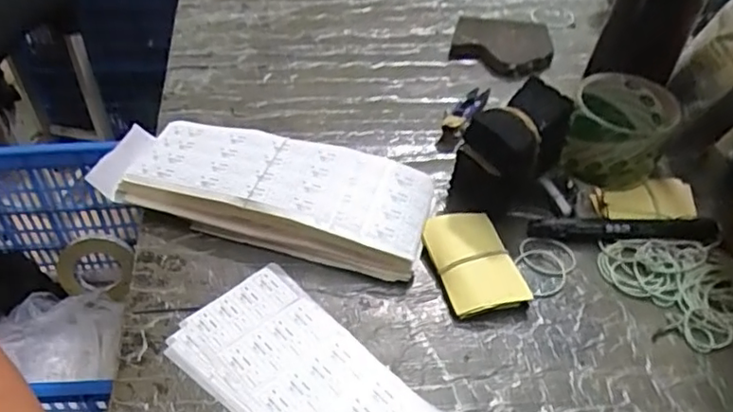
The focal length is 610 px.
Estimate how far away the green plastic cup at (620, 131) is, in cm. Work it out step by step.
Opposite edges: (636, 76), (608, 190)
Real size across the line of sight ≈ 10.4 cm
Apparent size = √((636 - 608)² + (190 - 76)²) = 117 px
Distance from the camera = focal length × real size / apparent size = 610 × 10.4 / 117 = 54.2 cm
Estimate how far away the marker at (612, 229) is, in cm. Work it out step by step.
Opposite edges: (527, 229), (719, 229)
Real size across the line of sight ≈ 16.0 cm
Apparent size = 719 - 527 = 192 px
Distance from the camera = focal length × real size / apparent size = 610 × 16.0 / 192 = 50.8 cm
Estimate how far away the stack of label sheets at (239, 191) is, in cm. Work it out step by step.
Opposite edges: (95, 165), (421, 250)
Real size across the line of sight ≈ 30.1 cm
Apparent size = √((421 - 95)² + (250 - 165)²) = 337 px
Distance from the camera = focal length × real size / apparent size = 610 × 30.1 / 337 = 54.5 cm
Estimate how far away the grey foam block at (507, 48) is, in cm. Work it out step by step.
Opposite edges: (450, 45), (553, 54)
Real size across the line of sight ≈ 11.7 cm
Apparent size = √((553 - 450)² + (54 - 45)²) = 103 px
Distance from the camera = focal length × real size / apparent size = 610 × 11.7 / 103 = 69.3 cm
